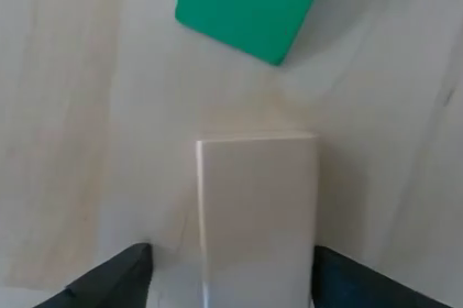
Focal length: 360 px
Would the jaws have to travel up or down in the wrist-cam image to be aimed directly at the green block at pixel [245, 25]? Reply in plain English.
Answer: Camera frame says up.
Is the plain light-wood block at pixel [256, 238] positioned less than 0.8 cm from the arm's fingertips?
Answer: no
